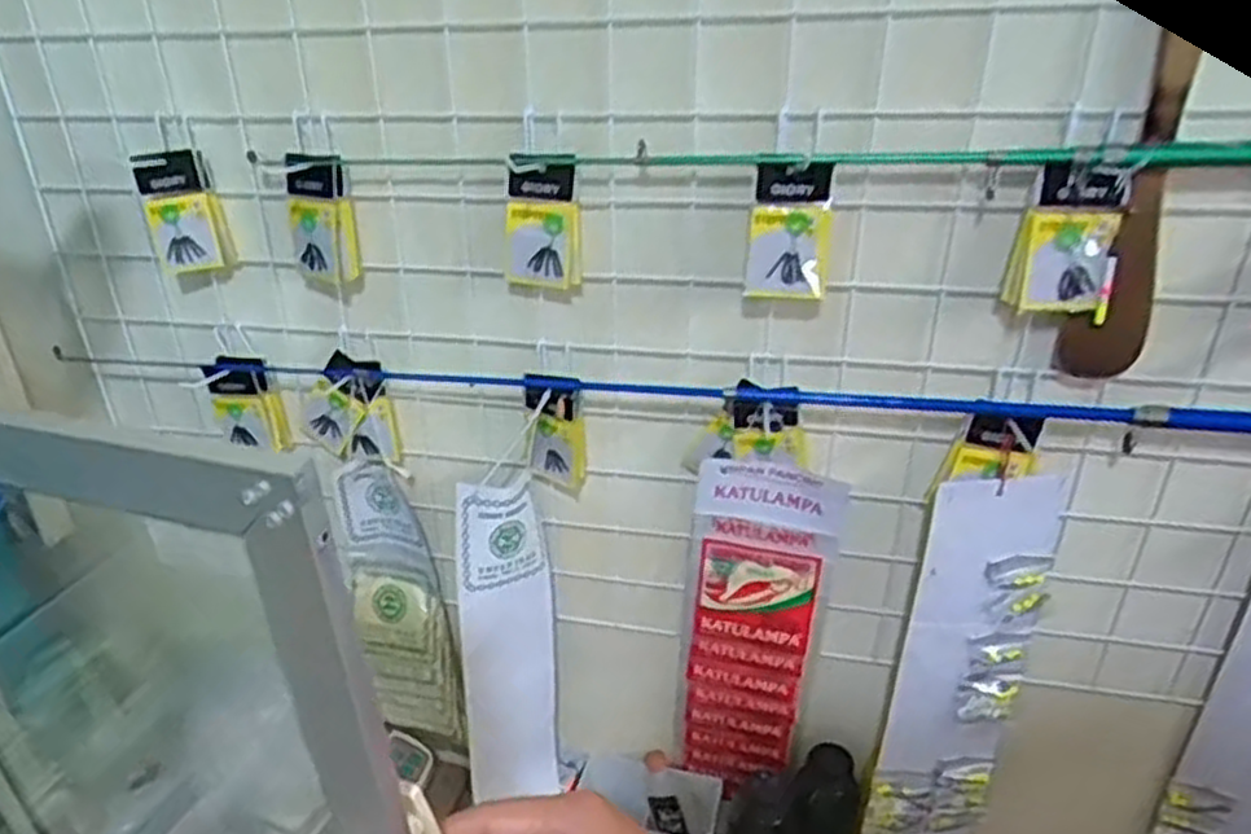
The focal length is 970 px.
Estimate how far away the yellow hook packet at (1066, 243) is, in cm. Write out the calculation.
Opposite edges: (1081, 162), (1051, 313)
Real span: about 9.9 cm
Span in the image = sqrt((1081 - 1051)^2 + (313 - 162)^2) = 154 px
Depth = focal length * real span / span in the image = 970 * 9.9 / 154 = 62.4 cm
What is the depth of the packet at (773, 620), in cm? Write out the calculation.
Opposite edges: (777, 462), (729, 784)
Real span: about 29.4 cm
Span in the image = sqrt((777 - 729)^2 + (784 - 462)^2) = 326 px
Depth = focal length * real span / span in the image = 970 * 29.4 / 326 = 87.5 cm
